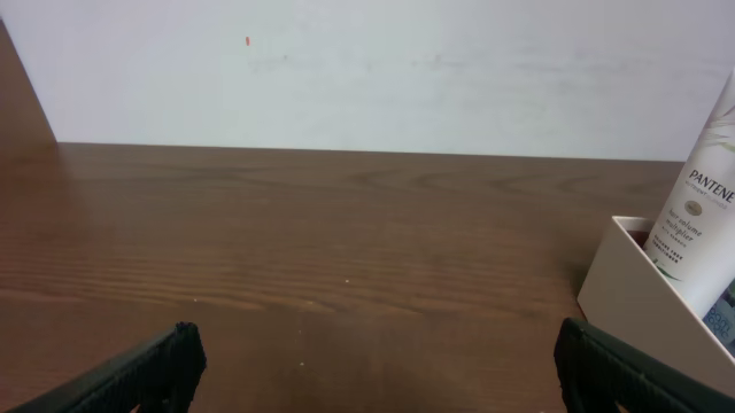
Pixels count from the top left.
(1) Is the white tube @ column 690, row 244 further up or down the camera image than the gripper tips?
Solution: up
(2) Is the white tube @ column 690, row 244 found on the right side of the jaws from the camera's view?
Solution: yes
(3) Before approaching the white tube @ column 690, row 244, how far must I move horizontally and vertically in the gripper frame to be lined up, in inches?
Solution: right by 8.0 inches / down by 2.0 inches
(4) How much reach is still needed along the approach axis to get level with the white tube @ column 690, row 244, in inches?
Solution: 5.1 inches
